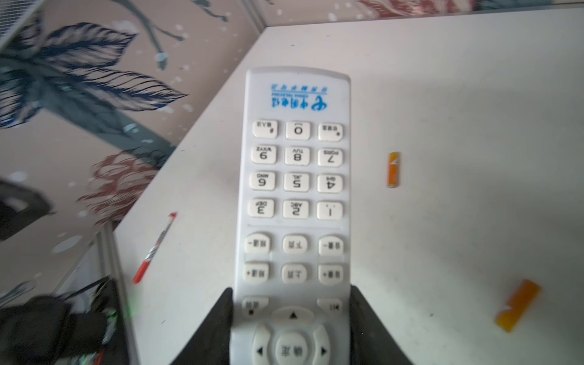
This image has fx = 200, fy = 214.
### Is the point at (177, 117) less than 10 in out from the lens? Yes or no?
no

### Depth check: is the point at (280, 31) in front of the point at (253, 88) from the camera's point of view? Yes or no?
no

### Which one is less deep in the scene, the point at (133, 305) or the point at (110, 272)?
The point at (133, 305) sits closer.

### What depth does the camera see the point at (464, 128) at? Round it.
Somewhere near 10 in.

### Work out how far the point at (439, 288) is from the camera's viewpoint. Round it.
Its depth is about 8 in.

